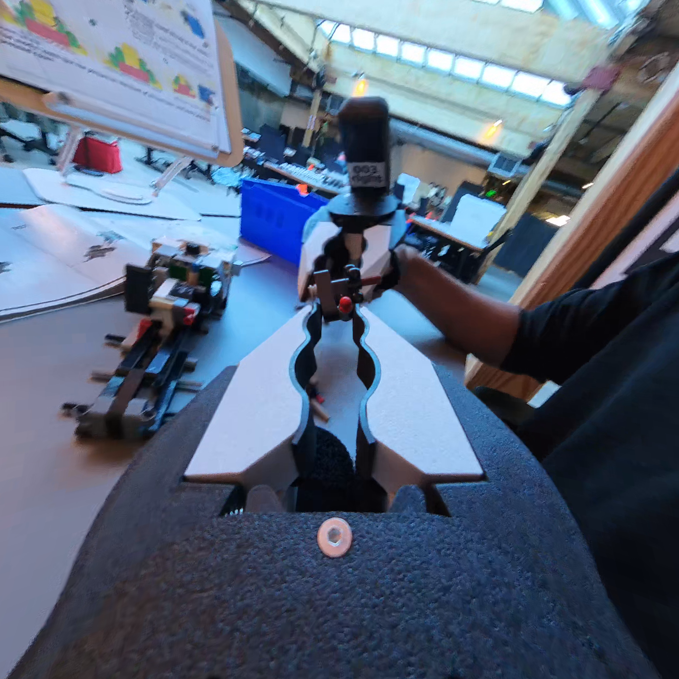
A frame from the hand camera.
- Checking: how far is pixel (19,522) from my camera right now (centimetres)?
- 12.8 centimetres.
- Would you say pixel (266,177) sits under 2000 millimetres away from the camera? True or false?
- False.
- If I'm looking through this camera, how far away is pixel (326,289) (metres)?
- 0.147 metres.
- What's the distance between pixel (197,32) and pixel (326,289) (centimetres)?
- 60.9 centimetres.
